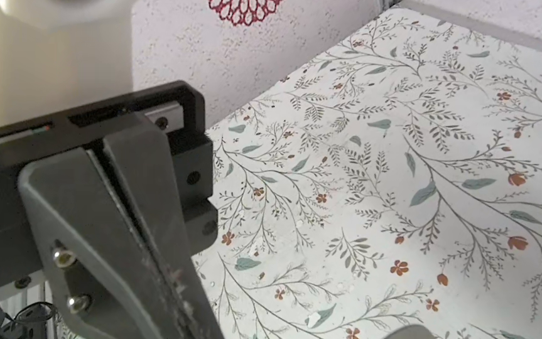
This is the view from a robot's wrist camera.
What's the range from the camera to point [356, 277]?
Estimated at 17.3 inches.

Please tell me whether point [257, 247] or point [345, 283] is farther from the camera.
It would be point [257, 247].

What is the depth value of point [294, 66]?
I'd estimate 32.3 inches.

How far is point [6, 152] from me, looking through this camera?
4.6 inches or so.

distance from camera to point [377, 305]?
I'd estimate 16.3 inches.

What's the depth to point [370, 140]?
22.3 inches, roughly.

